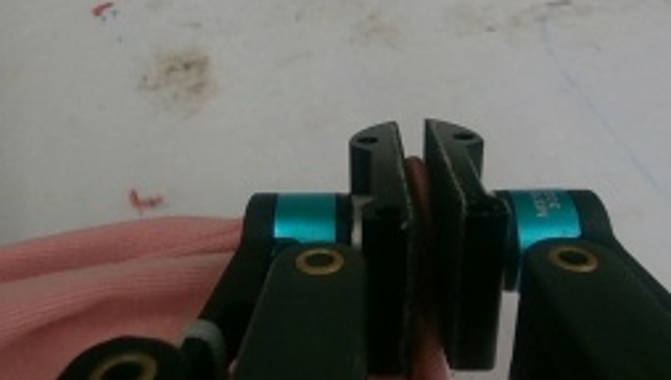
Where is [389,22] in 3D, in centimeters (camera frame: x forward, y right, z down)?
(22.3, 2.1, -6.6)

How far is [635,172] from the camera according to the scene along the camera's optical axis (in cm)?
18.1

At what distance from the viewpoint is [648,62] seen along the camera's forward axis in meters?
0.208

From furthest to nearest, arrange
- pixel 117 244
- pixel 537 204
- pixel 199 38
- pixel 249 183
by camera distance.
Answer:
1. pixel 199 38
2. pixel 249 183
3. pixel 117 244
4. pixel 537 204

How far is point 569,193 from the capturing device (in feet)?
0.284

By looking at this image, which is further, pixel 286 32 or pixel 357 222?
pixel 286 32

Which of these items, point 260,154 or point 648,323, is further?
point 260,154

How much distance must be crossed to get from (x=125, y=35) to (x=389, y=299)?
0.596 ft

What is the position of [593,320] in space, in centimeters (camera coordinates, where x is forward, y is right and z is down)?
(6.1, 2.8, 1.4)

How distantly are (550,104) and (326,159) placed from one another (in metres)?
0.081

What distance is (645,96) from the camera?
0.199m

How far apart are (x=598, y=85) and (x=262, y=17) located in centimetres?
12.9

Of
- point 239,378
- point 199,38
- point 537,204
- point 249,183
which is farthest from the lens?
point 199,38

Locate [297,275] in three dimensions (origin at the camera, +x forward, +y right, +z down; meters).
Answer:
(0.071, -0.005, 0.010)

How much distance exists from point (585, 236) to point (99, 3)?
21.8cm

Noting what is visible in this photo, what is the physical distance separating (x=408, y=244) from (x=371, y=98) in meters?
0.126

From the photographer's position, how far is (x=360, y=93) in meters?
0.203

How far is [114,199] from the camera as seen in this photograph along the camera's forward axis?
0.182m

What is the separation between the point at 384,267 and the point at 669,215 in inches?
5.16

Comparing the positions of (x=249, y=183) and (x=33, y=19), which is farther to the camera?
(x=33, y=19)

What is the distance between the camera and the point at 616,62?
0.682 feet

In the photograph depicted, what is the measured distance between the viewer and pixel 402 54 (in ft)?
0.699

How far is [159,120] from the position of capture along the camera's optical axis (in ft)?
0.652
